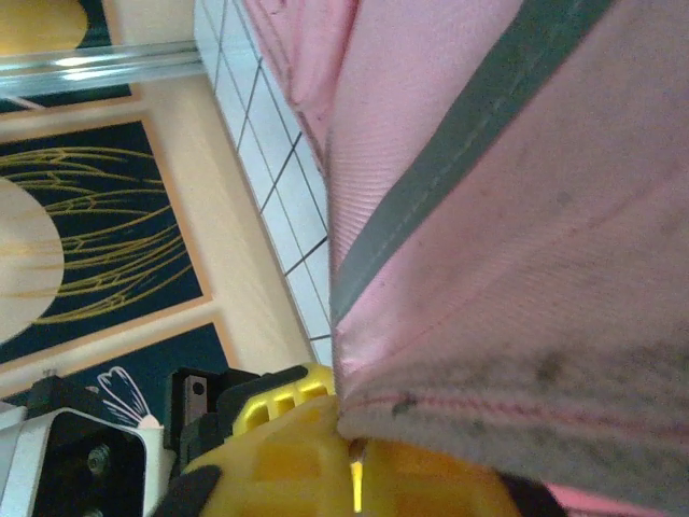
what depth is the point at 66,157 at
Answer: 64.1 centimeters
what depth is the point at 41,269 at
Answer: 59.8 centimeters
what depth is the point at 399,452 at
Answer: 7.0 centimeters
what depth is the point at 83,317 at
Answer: 60.3 centimeters
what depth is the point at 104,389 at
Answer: 59.1 centimeters
